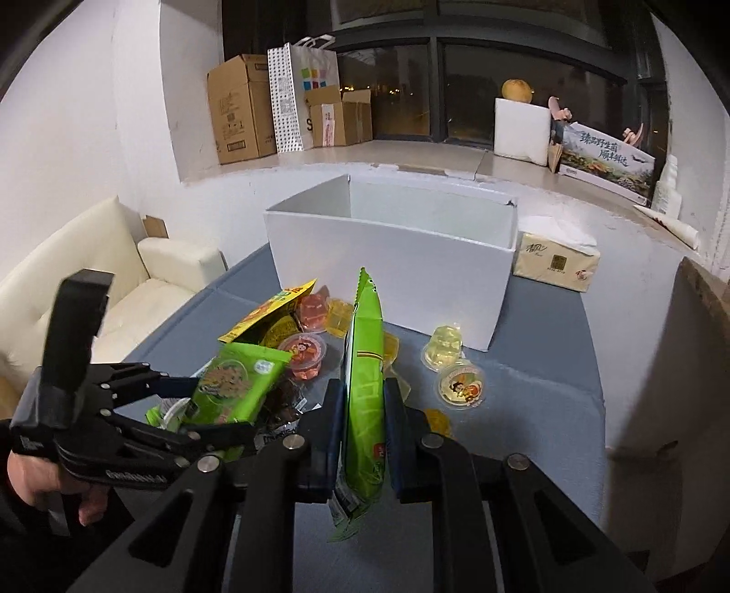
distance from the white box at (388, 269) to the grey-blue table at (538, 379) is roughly 19.3 cm
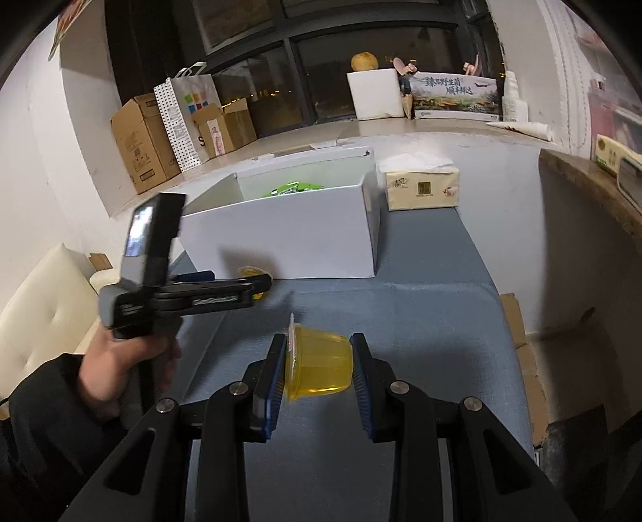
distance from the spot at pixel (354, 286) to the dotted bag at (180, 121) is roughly 88.6 cm
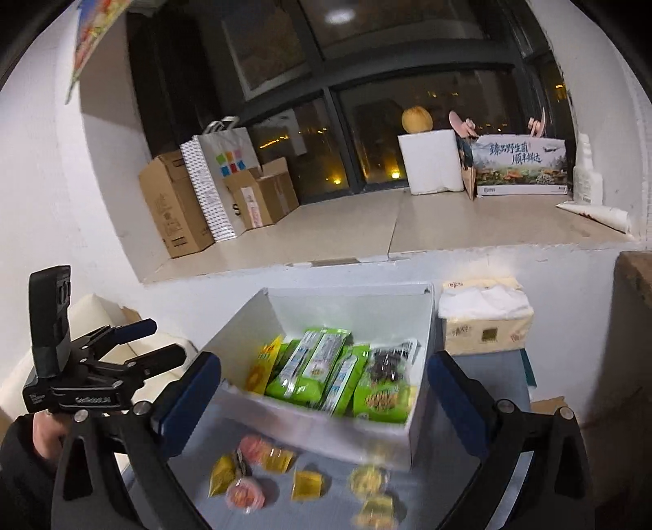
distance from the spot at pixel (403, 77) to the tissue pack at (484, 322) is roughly 81.9 cm
